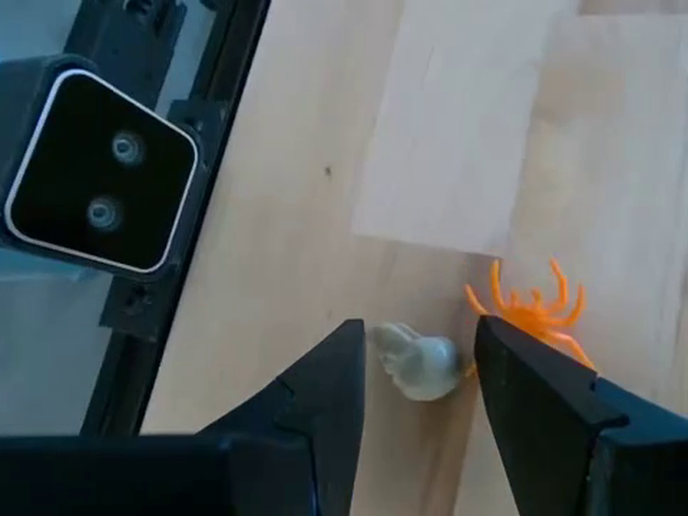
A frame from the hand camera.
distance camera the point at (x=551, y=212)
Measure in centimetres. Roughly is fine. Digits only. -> 11
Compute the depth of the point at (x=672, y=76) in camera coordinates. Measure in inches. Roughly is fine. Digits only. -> 4
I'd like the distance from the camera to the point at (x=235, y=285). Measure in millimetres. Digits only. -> 143
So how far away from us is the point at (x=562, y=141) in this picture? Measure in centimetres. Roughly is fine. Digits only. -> 11
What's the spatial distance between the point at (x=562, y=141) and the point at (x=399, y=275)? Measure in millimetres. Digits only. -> 54
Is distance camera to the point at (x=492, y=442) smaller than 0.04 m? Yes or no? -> no
